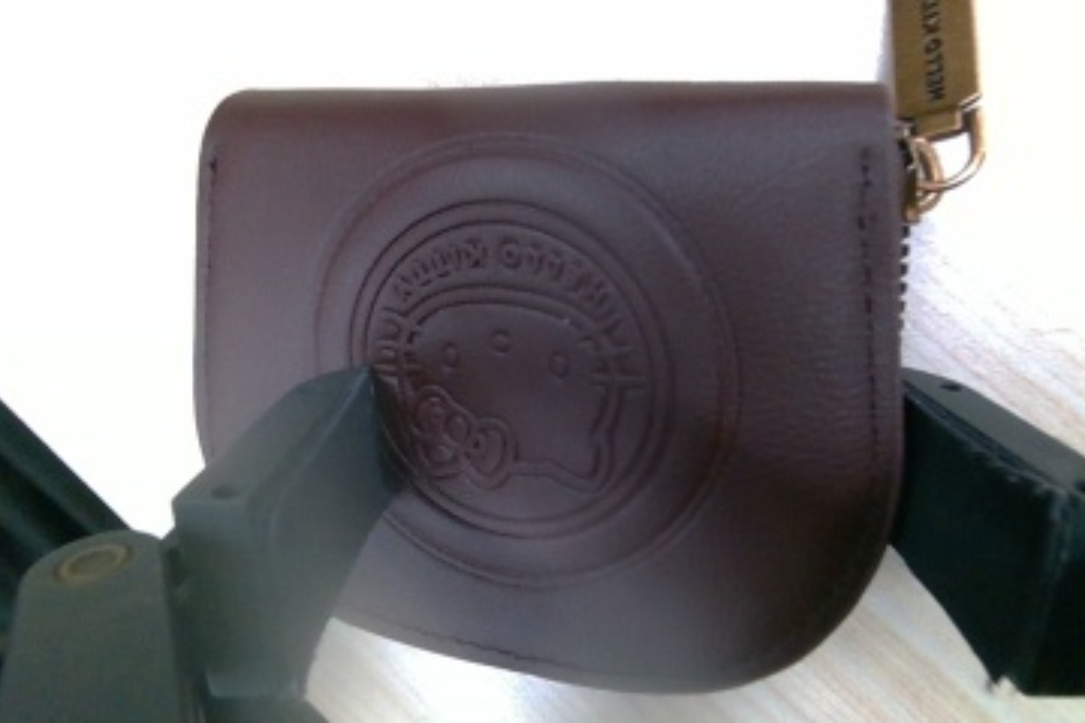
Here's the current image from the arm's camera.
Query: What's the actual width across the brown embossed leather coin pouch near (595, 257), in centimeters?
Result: 10.3 cm.
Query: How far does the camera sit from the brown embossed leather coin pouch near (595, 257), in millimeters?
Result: 84 mm.
